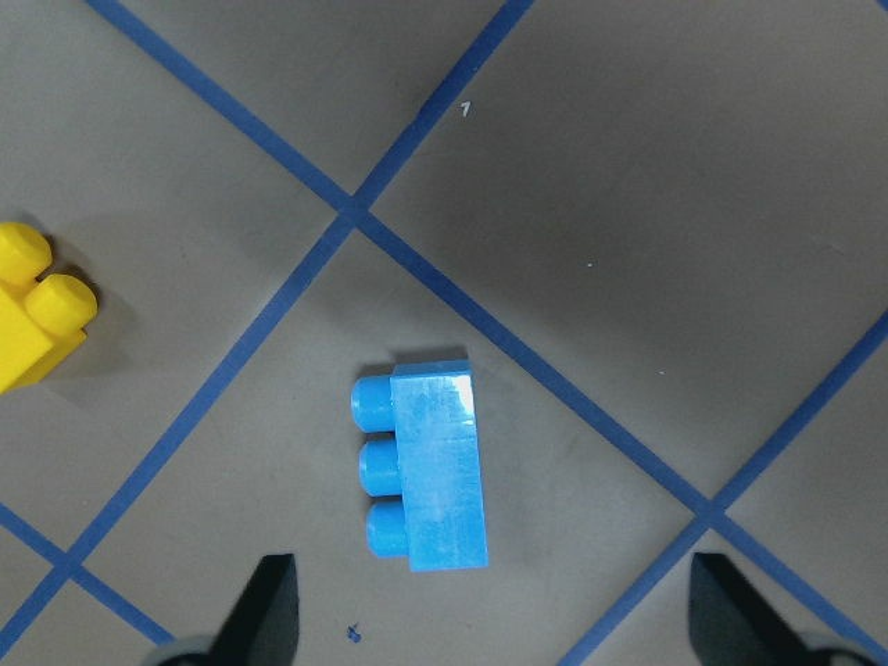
Operator: If the arm adds an item to the left end of the row formed by the blue brick at pixel 423,464 and the yellow brick at pixel 35,311, which one does it go next to, the yellow brick at pixel 35,311 or the blue brick at pixel 423,464?
(a) the blue brick
(b) the yellow brick
Robot: (b) the yellow brick
Operator: With only leftward moves allowed in the camera's view, which of the yellow brick at pixel 35,311 or the blue brick at pixel 423,464 should be moved to close the gap between them?
(a) the blue brick
(b) the yellow brick
Robot: (a) the blue brick
